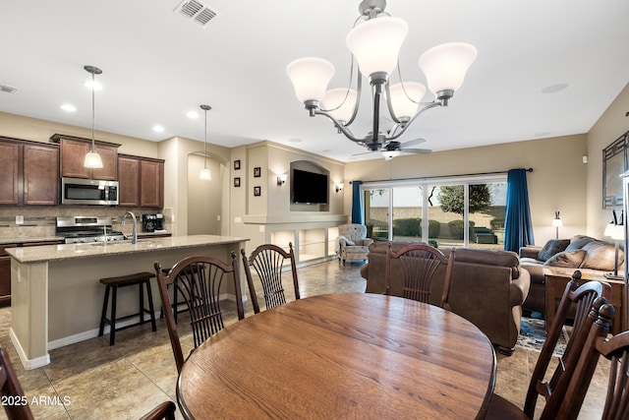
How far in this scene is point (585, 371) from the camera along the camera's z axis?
2.69 ft

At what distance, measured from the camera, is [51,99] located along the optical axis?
3.67 metres

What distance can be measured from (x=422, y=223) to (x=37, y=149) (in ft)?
24.1

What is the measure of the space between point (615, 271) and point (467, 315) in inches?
63.3

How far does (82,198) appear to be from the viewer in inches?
183

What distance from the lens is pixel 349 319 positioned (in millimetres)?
1518

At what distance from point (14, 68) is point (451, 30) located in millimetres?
4112

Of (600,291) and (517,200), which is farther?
(517,200)

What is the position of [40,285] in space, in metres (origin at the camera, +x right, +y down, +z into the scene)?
(-2.26, 0.63, 2.39)

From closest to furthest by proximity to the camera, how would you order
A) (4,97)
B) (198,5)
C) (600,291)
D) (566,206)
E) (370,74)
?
(600,291)
(370,74)
(198,5)
(4,97)
(566,206)

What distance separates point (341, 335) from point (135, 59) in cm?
304

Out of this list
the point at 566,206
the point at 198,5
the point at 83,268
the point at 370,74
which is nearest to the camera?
the point at 370,74

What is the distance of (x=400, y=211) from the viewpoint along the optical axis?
292 inches

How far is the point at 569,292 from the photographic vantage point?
117 cm

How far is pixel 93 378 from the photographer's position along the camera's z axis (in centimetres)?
222

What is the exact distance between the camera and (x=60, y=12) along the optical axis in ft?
6.89

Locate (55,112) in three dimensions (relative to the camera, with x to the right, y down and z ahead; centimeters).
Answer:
(-369, -139, 412)

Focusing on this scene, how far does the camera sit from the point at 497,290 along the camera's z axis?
259 cm

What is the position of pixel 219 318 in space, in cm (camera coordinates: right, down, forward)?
(-54, 61, 164)

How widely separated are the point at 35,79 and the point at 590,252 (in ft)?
21.5

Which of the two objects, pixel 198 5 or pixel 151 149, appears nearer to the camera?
pixel 198 5

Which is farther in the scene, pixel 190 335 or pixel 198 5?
pixel 190 335

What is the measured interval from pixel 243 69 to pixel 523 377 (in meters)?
3.65
